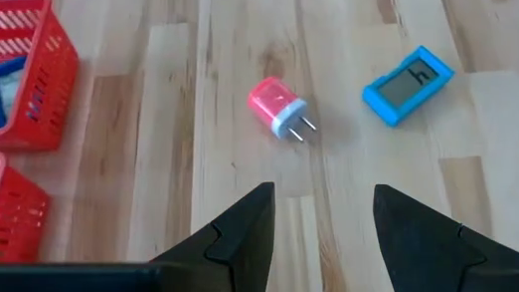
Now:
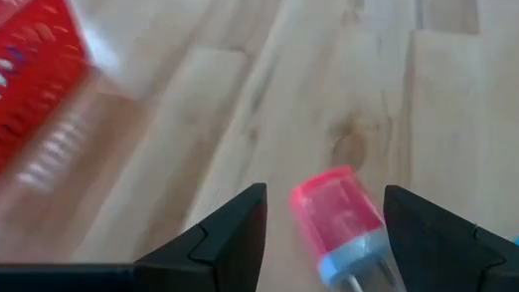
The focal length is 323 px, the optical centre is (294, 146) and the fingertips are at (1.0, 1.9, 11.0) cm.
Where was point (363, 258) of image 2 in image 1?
[290, 115]
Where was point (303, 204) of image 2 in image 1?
[255, 101]
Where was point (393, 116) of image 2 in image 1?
[294, 41]
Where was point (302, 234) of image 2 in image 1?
[259, 116]
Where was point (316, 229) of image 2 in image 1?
[266, 109]
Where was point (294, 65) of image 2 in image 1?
[224, 23]
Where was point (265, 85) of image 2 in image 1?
[210, 41]
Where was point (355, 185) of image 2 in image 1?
[279, 84]
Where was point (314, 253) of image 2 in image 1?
[268, 122]
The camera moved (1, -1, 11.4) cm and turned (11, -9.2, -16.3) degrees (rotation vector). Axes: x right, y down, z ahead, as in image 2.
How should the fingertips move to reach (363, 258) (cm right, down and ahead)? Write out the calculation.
Match in image 1: (290, 115)
Lens distortion: small
Corrected for the turn = (290, 115) rotated by (-11, 9.2, 16.3) degrees = (342, 184)
Parallax in y = 184 - 258 = -74 px
Pixels from centre = 184 - 146 = 38 px
Depth = (focal length * move down - pixels from centre * move ahead) / parallax = (323 * (-1) - 38 * 11.4) / (-74) = (-323 - 433.2) / (-74) = -756.2 / (-74) = 10.2 cm
Right of the camera = (x - centre x) * depth / focal length = (363 - 294) * 10.2 / 323 = 2.2 cm
Down from the camera = (y - centre y) * depth / focal length = (258 - 146) * 10.2 / 323 = 3.5 cm
Offset = (right, down, depth) - fingertips = (2.2, 3.5, 10.2) - (1.0, 1.9, 11.0) = (1.2, 1.6, -0.8) cm
Between the fingers? maybe
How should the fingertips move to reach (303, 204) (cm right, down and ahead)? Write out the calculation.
Match in image 1: (255, 101)
Lens distortion: small
Corrected for the turn = (255, 101) rotated by (-11, 9.2, 16.3) degrees = (312, 161)
Parallax in y = 161 - 204 = -43 px
Pixels from centre = 161 - 146 = 15 px
Depth = (focal length * move down - pixels from centre * move ahead) / parallax = (323 * (-1) - 15 * 11.4) / (-43) = (-323 - 171) / (-43) = -494 / (-43) = 11.5 cm
Right of the camera = (x - centre x) * depth / focal length = (303 - 294) * 11.5 / 323 = 0.3 cm
Down from the camera = (y - centre y) * depth / focal length = (204 - 146) * 11.5 / 323 = 2.1 cm
Offset = (right, down, depth) - fingertips = (0.3, 2.1, 11.5) - (1.0, 1.9, 11.0) = (-0.7, 0.2, 0.5) cm
Between the fingers? yes
